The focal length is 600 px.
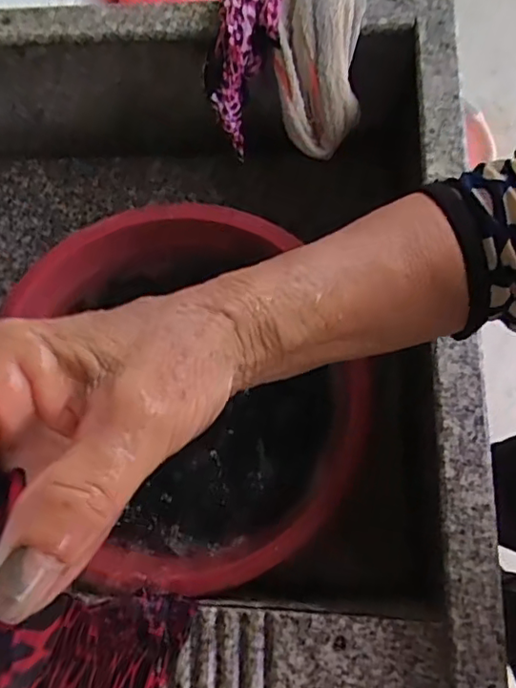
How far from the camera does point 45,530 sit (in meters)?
0.132

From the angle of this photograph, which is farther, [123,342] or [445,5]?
[445,5]

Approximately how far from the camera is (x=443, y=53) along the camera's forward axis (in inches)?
21.87

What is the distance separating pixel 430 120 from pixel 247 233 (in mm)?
198

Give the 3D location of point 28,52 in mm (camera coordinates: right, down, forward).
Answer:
(-234, -296, 611)

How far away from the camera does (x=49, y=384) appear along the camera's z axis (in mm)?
160

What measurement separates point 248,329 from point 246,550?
0.439 metres

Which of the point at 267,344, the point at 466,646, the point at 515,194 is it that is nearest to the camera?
the point at 267,344

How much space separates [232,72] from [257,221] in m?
0.139

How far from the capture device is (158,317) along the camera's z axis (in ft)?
0.588

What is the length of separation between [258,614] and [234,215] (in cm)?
37.3

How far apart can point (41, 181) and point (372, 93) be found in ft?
1.394

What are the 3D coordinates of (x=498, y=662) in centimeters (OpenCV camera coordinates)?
(16.5, 21.9, 40.9)

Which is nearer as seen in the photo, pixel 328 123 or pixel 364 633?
pixel 364 633

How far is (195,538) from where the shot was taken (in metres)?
0.584

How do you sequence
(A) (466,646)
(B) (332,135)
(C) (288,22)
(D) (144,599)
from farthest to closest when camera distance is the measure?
(B) (332,135), (C) (288,22), (D) (144,599), (A) (466,646)

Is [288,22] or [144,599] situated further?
[288,22]

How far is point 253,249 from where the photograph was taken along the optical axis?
0.623 meters

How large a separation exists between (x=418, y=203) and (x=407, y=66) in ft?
1.353

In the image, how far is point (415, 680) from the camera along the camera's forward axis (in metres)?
0.438

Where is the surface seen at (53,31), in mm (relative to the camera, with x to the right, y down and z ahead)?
(-196, -299, 576)

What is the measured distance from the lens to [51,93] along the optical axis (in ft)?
2.208

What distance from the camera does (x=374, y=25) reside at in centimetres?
56.2
